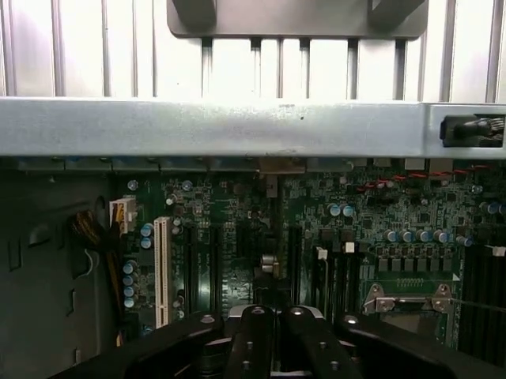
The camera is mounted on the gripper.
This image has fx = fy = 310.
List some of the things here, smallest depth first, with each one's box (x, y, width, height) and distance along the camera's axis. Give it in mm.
- dark grey plastic bracket: [168, 0, 261, 39]; 244 mm
- green computer motherboard: [117, 159, 389, 188]; 247 mm

